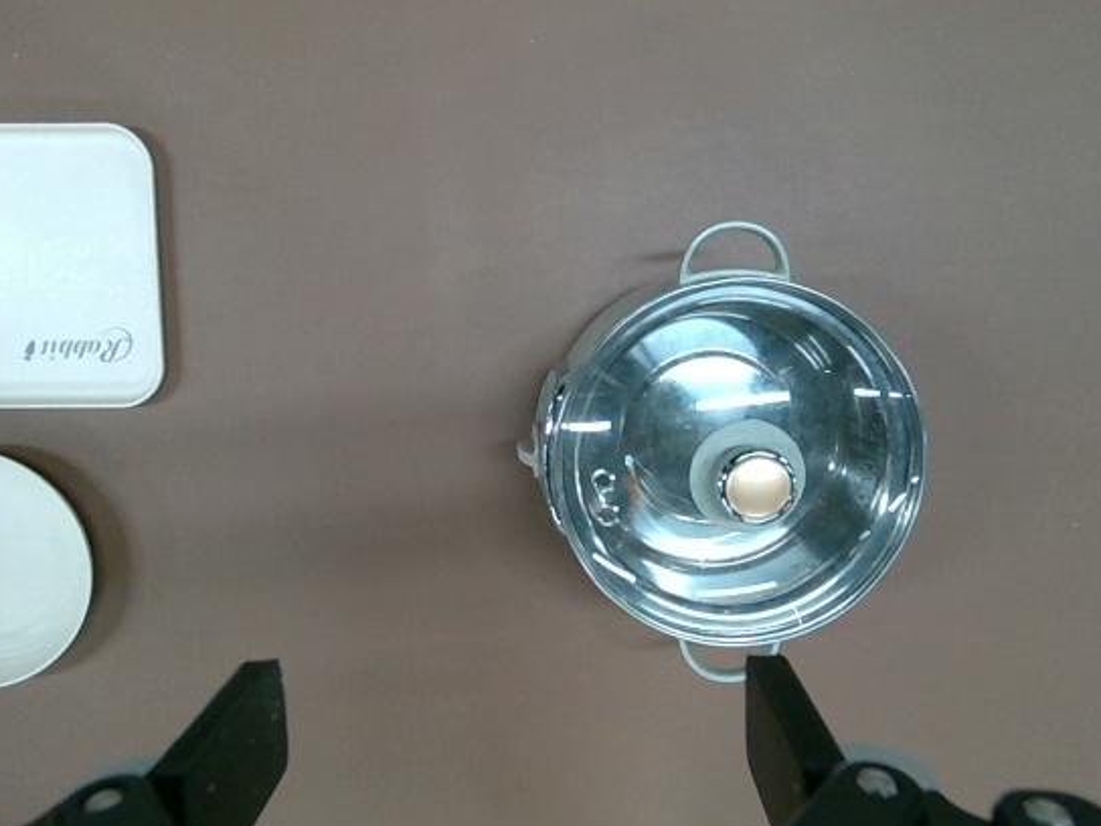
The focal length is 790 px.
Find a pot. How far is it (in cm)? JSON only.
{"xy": [737, 486], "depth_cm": 45.7}
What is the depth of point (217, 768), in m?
0.120
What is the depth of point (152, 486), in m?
0.639
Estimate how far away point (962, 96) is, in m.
0.609
